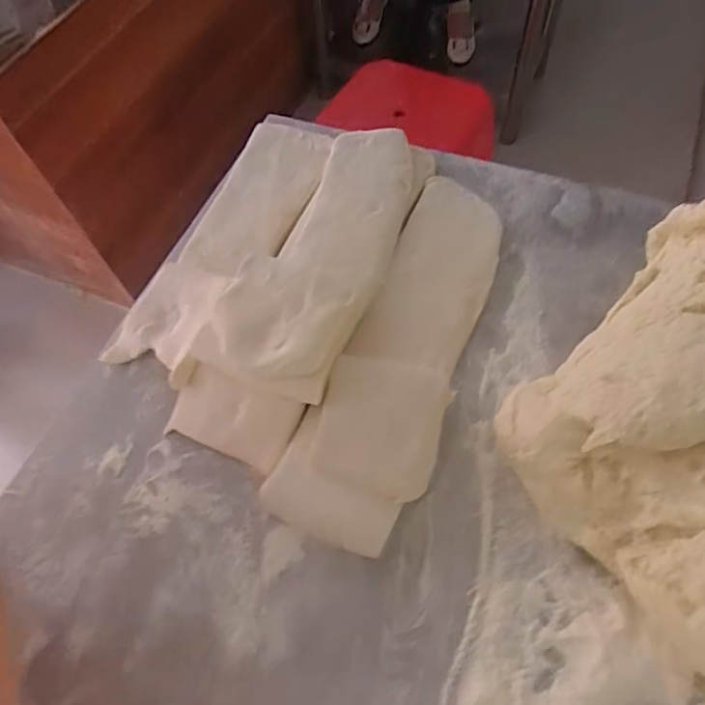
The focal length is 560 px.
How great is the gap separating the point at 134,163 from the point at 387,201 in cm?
87.1

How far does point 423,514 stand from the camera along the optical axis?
1.541 ft

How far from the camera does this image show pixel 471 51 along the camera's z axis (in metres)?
1.65

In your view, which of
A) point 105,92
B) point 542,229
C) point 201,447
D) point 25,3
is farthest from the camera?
point 105,92

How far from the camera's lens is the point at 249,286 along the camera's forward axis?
502 mm

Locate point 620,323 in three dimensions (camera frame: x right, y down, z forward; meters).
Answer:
(0.223, -0.024, 0.462)

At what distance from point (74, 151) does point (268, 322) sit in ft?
3.23

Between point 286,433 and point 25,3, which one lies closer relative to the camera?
point 286,433

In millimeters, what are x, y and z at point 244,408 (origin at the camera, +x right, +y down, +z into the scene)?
(-94, 48, 484)

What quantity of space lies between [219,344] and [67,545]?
0.21 meters

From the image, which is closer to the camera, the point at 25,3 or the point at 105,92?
the point at 25,3

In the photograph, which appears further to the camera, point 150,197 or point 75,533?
point 150,197

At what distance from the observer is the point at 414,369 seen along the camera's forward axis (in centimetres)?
50.3

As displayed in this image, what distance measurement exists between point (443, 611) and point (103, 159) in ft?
3.91

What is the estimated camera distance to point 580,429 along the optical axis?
39.7 cm

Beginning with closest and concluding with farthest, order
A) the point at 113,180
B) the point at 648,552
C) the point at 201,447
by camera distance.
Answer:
the point at 648,552
the point at 201,447
the point at 113,180

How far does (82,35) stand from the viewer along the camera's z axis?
1.05m

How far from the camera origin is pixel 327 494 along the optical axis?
1.517 ft

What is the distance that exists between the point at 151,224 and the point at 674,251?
1204mm

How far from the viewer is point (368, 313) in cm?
53.7

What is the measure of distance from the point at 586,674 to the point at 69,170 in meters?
1.33

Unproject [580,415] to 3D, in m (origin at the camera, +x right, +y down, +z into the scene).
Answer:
(0.164, 0.046, 0.401)

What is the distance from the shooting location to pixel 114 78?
113.0cm
